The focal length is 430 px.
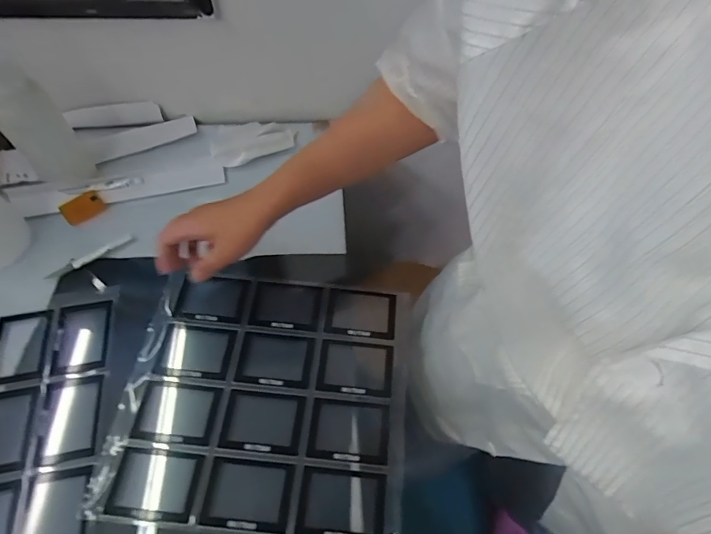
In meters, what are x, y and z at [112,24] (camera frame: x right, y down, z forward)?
(-0.330, -0.331, 0.582)

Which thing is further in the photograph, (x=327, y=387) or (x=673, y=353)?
(x=327, y=387)

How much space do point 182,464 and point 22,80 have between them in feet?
1.588

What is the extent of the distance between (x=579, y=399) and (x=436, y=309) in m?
0.287

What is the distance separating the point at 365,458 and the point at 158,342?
10.66 inches

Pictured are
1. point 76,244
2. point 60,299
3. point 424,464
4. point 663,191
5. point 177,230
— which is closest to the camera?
point 663,191

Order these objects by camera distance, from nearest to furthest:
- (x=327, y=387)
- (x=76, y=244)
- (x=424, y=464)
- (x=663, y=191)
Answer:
(x=663, y=191) → (x=327, y=387) → (x=76, y=244) → (x=424, y=464)

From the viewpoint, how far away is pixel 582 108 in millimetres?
183

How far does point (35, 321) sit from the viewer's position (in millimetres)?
527

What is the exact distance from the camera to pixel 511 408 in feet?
1.296

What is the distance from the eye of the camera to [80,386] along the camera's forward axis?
0.490 m

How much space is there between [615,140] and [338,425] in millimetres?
392

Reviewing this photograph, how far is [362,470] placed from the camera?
17.83 inches

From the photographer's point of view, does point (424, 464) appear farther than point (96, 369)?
Yes

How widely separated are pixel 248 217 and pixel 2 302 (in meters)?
0.374

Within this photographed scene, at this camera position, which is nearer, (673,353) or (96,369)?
(673,353)

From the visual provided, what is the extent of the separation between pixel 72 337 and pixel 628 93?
23.03 inches

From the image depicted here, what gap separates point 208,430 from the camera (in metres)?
0.472

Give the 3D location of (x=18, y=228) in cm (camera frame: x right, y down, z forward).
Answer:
(-44.6, -5.1, 58.0)

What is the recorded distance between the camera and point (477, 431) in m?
0.506

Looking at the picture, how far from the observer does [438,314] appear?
516 mm

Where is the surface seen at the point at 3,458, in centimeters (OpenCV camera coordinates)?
(-35.8, 19.4, 45.6)

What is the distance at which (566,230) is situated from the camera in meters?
0.211
